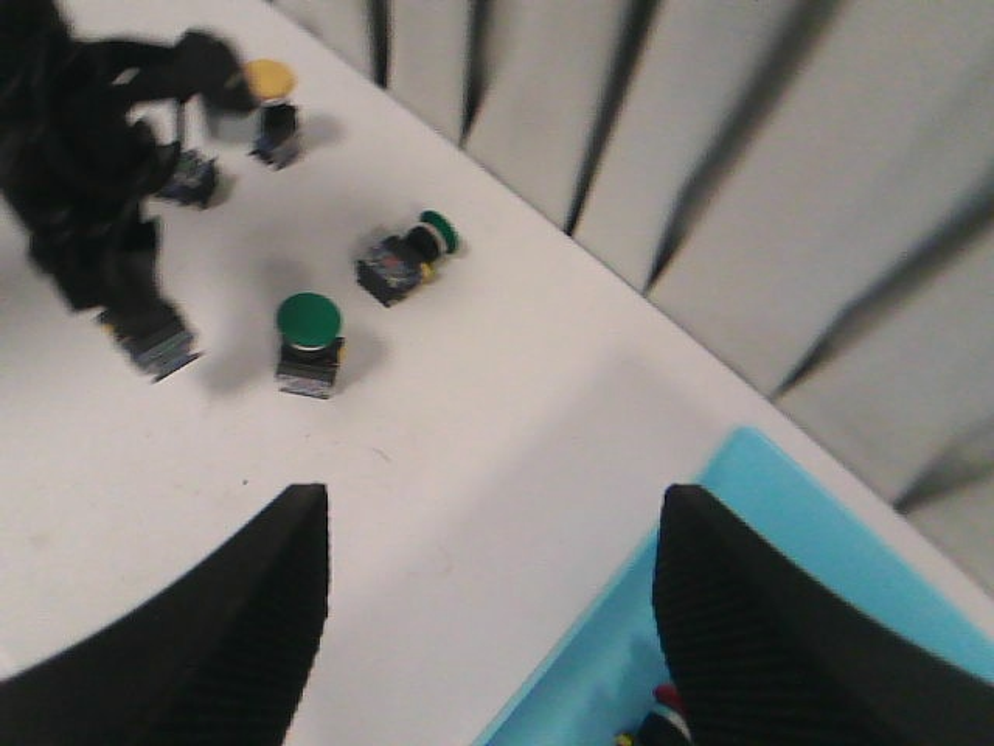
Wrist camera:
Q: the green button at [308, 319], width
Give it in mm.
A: roughly 37 mm
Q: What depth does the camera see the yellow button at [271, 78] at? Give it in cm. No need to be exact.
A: roughly 56 cm
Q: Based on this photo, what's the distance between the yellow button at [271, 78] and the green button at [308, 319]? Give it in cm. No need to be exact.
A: roughly 21 cm
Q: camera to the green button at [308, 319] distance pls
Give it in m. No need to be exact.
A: roughly 0.46 m
